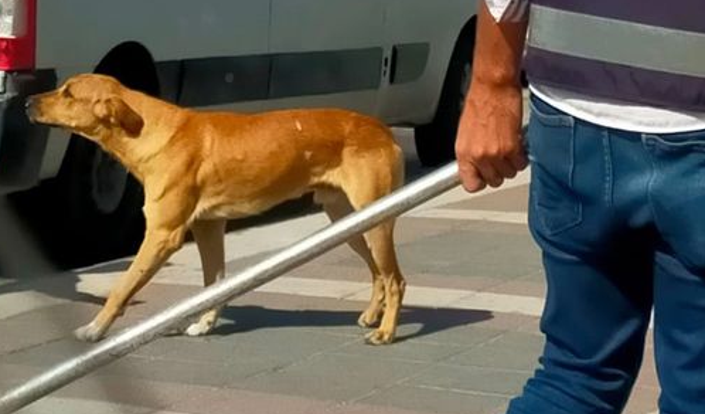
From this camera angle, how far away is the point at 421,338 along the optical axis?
7.16 m

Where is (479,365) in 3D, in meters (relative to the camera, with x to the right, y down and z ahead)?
(0.44, 0.55, 6.69)

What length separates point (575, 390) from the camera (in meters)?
3.49

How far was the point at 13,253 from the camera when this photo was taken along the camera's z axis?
901cm

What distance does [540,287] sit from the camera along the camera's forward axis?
26.7ft

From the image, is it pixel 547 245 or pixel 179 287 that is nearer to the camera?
pixel 547 245

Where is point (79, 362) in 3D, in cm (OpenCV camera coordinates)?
(-59, 33, 415)

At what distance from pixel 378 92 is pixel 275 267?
7.06m

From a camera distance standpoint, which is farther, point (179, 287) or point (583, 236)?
point (179, 287)

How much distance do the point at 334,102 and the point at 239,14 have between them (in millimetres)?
1024

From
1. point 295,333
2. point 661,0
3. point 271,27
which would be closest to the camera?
point 661,0

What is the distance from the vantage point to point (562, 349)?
3515 mm

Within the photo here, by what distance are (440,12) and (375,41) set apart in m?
0.82

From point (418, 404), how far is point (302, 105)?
424cm

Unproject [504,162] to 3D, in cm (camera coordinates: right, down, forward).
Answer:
(27, -8, 343)

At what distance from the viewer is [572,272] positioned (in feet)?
11.2

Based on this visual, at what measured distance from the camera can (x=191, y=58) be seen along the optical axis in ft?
30.6

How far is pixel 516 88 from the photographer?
11.2 ft

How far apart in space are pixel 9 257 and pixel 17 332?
1.84 metres

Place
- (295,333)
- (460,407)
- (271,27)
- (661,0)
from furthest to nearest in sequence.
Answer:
(271,27)
(295,333)
(460,407)
(661,0)

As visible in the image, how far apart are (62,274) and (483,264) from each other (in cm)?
188

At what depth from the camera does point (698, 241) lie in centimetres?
319

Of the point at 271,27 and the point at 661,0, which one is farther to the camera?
the point at 271,27
